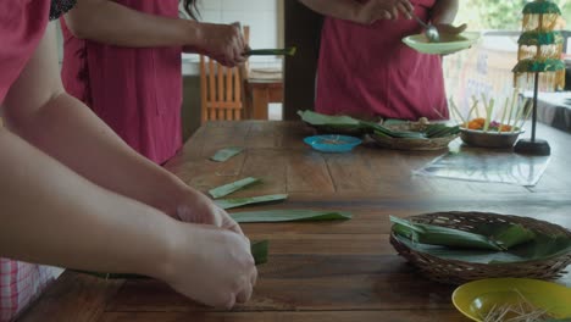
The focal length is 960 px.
Question: How far off is the yellow bowl at column 442, row 45 from whoever took this picture, in metres? Answer in a sentence.
Answer: In camera coordinates, the yellow bowl at column 442, row 45 has a depth of 2.95 m.

Question: depth check: the point at column 15, row 0 beyond the wicker tray at column 411, row 142? Return a boolean.
Answer: false

Question: Estimate how far from the lens the blue plate at column 332, row 143 is. (in metres) Answer in a sentence.
Answer: The distance between the lens and the blue plate at column 332, row 143 is 2.70 m.

Question: Which one is farther, camera-wise: the point at column 109, row 68 or the point at column 46, row 122? Answer in a sentence.
Answer: Ranking the point at column 109, row 68 and the point at column 46, row 122 by depth, the farther comes out as the point at column 109, row 68.

Question: How far is the point at column 18, row 95 from where the picture was taken, in metres? Answer in a sentence.
Answer: From the viewpoint of this photo, the point at column 18, row 95 is 1.76 m away.

